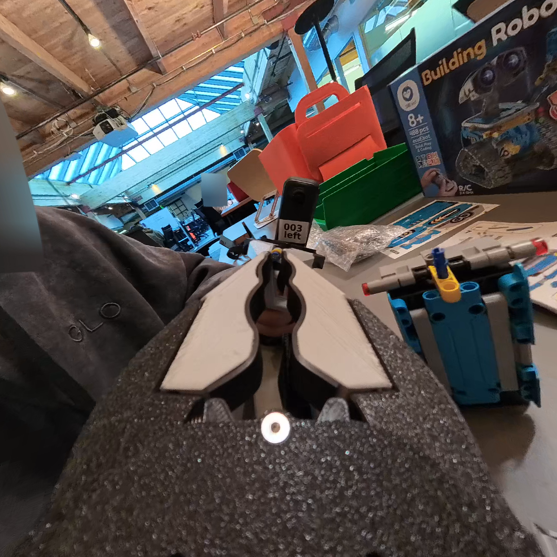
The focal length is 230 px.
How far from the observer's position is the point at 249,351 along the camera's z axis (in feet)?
0.24

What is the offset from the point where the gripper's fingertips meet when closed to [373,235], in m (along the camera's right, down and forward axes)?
(0.156, -0.055, 0.230)

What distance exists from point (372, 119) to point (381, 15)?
19.042 ft

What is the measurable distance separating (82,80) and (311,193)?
5.31 meters

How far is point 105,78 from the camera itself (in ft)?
12.38

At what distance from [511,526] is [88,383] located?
13.01 inches

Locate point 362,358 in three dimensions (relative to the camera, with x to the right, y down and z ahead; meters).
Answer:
(0.026, 0.024, 0.071)

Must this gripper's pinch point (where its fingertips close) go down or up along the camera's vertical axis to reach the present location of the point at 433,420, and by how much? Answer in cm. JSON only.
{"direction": "down", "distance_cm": 4.9}

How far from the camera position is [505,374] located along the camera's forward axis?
130 mm

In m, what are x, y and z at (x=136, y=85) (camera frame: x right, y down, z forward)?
(-2.402, -3.266, 3.954)

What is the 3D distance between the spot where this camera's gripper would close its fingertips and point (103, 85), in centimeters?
563.5

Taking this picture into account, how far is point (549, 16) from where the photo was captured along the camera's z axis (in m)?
0.23

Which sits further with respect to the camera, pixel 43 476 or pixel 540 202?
pixel 540 202

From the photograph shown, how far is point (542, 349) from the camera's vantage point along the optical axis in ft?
0.55

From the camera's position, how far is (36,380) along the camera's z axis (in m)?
0.20

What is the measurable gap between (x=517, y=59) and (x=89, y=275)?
572 millimetres

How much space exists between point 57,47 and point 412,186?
478.1 centimetres

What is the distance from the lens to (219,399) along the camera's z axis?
6.0 cm

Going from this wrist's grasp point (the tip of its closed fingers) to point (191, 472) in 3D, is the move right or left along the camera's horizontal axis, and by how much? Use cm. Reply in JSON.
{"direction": "left", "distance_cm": 1.6}

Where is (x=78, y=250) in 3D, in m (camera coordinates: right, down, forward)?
(-0.259, -0.037, 0.303)

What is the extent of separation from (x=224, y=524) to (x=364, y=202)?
54.3 centimetres

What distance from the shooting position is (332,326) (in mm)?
83

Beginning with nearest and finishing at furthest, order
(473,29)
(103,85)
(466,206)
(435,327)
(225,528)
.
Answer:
(225,528) < (435,327) < (473,29) < (466,206) < (103,85)

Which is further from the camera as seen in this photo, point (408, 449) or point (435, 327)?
point (435, 327)

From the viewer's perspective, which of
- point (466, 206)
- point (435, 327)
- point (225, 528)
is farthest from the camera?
point (466, 206)

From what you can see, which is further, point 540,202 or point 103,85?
point 103,85

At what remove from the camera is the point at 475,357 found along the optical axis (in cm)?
12.8
